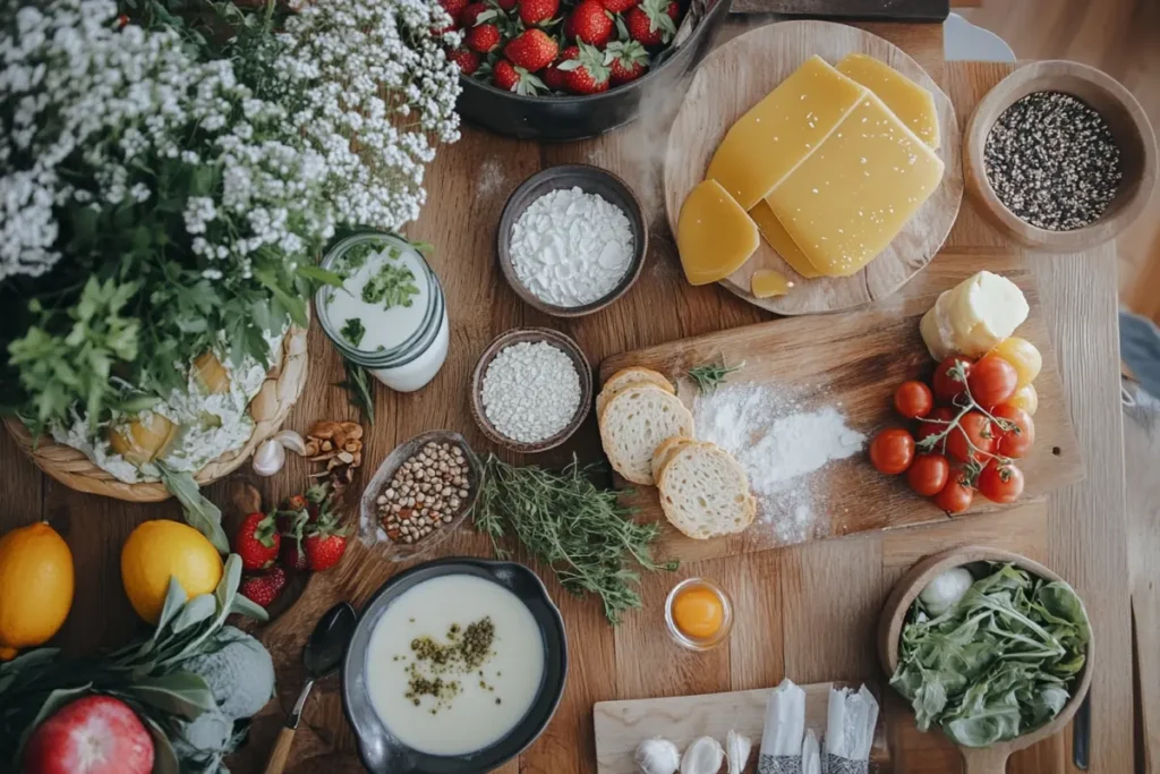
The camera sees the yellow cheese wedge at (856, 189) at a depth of 95.2 centimeters.
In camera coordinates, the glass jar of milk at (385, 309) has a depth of 88.9 centimeters.
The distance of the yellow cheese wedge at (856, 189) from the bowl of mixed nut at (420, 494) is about 36.8 centimeters.
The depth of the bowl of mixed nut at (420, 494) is 94.9 centimeters.
